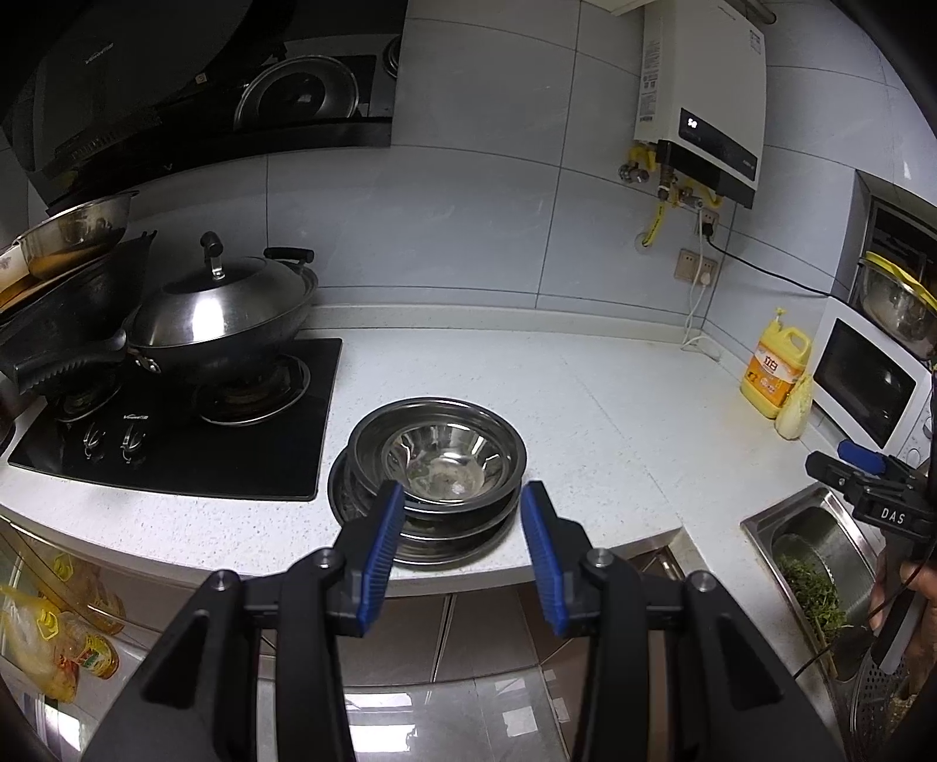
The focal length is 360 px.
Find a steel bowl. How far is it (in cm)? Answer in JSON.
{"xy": [457, 456], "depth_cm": 41.0}
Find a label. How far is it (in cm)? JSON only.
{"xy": [769, 374], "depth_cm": 61.9}
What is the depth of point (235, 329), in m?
0.357
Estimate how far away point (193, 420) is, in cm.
42.4
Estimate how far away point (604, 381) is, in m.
0.667
